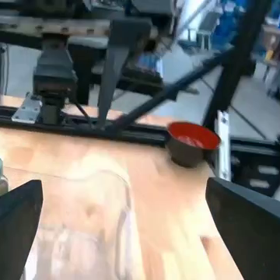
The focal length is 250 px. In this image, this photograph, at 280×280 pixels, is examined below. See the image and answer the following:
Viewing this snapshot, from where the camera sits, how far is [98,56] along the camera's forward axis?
0.80 metres

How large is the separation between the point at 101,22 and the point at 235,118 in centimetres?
318.7

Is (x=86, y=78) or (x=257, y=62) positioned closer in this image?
(x=86, y=78)

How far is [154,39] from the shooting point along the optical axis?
0.20 metres

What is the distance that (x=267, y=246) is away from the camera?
80 mm

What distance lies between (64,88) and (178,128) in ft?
0.86

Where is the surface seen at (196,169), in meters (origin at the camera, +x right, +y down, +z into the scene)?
(0.115, 0.062, 0.548)

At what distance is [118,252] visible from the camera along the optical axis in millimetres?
331

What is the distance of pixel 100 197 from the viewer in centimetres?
41.0

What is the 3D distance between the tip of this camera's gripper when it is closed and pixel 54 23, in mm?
149

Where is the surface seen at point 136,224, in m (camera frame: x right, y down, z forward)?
(-0.006, 0.127, 0.381)

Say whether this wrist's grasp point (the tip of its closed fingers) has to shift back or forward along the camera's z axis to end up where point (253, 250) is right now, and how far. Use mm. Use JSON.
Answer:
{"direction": "back", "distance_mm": 25}

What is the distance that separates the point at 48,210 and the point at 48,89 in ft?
0.83

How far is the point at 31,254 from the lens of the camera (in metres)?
0.29

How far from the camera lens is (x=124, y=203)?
413 mm

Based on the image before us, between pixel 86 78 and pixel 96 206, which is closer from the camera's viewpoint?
pixel 96 206

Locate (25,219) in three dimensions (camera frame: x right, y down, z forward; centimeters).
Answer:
(-4.0, 2.8, 8.3)

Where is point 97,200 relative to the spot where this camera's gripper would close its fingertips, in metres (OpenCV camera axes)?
(-0.062, 0.078, 0.295)

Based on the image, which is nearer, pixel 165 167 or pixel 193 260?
pixel 193 260

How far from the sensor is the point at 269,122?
3.29 m

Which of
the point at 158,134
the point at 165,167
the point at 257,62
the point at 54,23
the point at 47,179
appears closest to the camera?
the point at 54,23

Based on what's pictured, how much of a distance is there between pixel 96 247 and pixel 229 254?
0.19 m

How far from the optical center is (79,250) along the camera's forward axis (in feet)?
1.04

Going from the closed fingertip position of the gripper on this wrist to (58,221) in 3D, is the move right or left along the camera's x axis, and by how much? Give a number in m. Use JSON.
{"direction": "left", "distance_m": 0.109}

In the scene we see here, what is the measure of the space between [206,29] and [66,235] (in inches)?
159.66

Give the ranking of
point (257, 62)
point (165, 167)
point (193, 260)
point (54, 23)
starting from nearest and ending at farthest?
point (54, 23), point (193, 260), point (165, 167), point (257, 62)

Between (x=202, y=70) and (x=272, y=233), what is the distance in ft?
1.58
